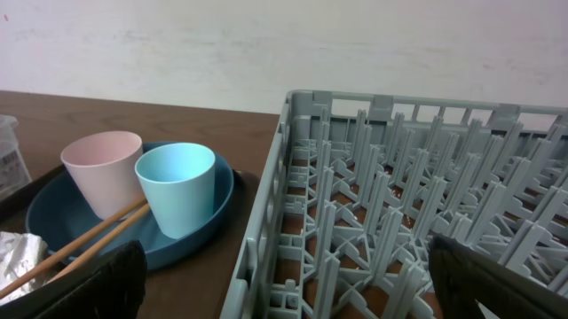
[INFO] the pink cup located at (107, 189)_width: 7.3 cm
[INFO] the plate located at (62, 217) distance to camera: 30.6 cm
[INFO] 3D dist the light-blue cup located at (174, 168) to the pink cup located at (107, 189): 6.8 cm
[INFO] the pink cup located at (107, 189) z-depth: 29.4 cm
